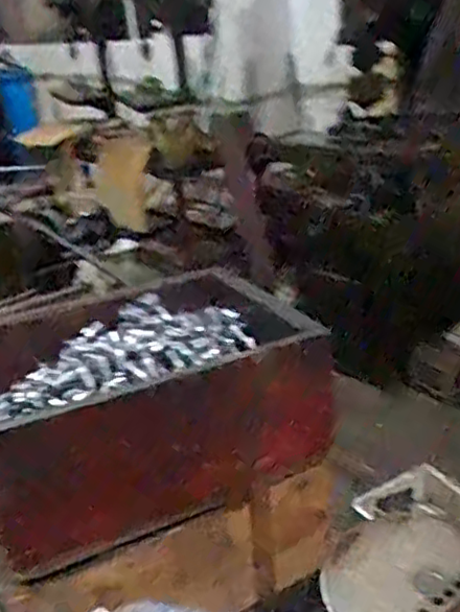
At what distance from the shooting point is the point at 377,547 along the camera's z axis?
64.2 centimetres

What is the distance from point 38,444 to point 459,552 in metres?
0.403

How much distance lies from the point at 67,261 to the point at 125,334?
2.021 feet

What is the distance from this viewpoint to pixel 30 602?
0.616 metres

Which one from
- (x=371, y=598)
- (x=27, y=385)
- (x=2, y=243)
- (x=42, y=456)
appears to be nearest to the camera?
(x=371, y=598)

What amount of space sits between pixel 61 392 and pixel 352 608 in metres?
0.355

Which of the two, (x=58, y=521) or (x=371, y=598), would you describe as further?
(x=58, y=521)

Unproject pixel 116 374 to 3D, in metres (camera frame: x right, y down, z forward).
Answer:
(-0.115, 0.070, 0.698)

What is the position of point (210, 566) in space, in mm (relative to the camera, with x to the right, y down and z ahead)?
(-20, 269, 688)

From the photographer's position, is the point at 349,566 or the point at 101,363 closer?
the point at 349,566

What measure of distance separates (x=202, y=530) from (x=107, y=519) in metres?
0.096

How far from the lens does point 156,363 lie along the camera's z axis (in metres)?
0.716

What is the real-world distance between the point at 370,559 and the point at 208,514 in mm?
164

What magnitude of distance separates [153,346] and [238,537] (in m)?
0.220

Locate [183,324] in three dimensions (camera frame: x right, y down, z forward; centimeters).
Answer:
(-5.3, 2.2, 79.3)

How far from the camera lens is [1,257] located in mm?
1347

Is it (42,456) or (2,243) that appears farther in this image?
(2,243)

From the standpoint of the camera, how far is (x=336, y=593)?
1.884ft

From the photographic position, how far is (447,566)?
59.7cm

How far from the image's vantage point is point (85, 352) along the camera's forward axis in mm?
753

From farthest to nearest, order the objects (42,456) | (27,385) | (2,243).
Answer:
(2,243) > (27,385) > (42,456)

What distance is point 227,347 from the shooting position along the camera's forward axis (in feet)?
2.502

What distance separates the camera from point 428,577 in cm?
59.2
